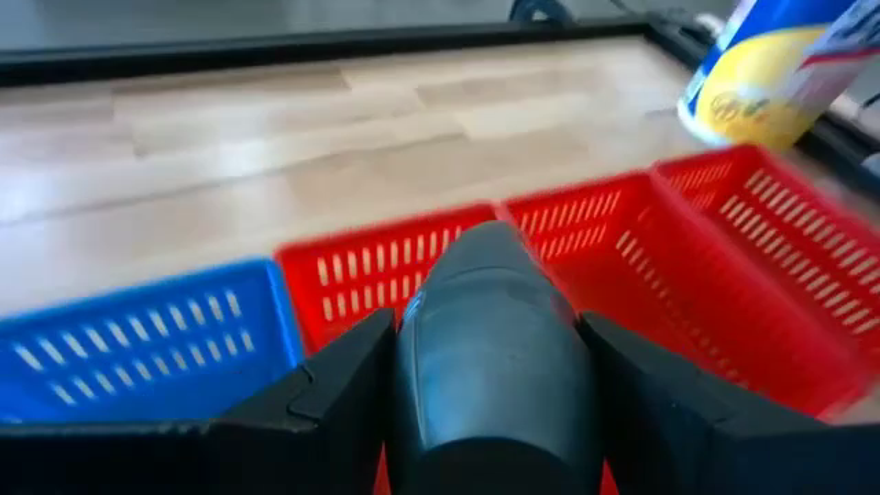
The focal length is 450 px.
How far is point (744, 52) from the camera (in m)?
0.36
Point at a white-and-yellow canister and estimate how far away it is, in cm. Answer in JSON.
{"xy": [770, 69], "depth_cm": 34.9}
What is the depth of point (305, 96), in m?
0.36
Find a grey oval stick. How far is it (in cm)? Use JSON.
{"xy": [490, 343], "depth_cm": 7.8}
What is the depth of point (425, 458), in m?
0.07
